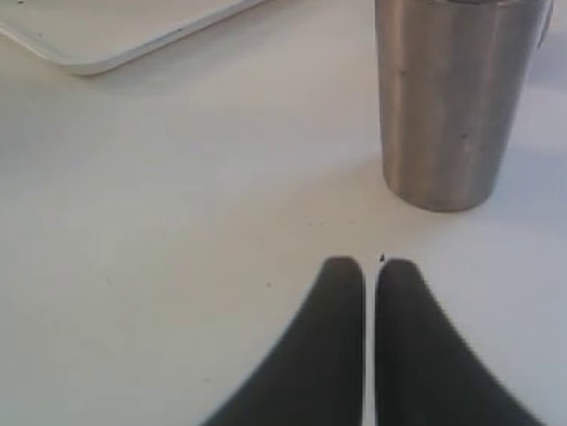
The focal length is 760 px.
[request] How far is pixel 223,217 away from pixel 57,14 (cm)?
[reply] 24.9 centimetres
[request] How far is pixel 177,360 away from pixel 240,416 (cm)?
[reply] 24.4 centimetres
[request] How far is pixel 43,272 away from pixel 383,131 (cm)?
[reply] 16.8 centimetres
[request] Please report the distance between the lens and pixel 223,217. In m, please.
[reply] 0.377 metres
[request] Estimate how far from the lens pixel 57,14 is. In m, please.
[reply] 0.538 metres
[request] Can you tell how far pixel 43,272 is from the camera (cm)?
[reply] 35.6 centimetres
